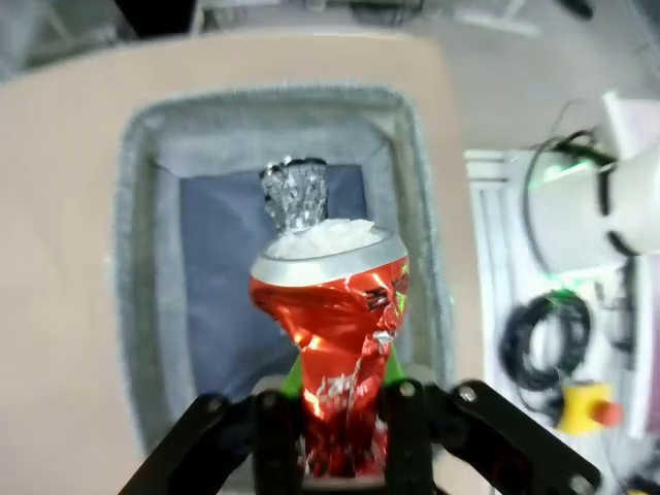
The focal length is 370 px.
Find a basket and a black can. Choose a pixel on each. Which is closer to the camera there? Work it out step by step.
Basket: pixel (135, 259), depth ≈ 24.7 cm
Black can: pixel (296, 195), depth ≈ 27.2 cm
Compare the depths: 24.7 < 27.2
Closer: basket
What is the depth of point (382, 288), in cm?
10.6
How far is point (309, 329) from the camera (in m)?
0.106
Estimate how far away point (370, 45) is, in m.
0.356
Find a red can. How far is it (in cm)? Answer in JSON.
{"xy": [335, 321], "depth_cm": 10.5}
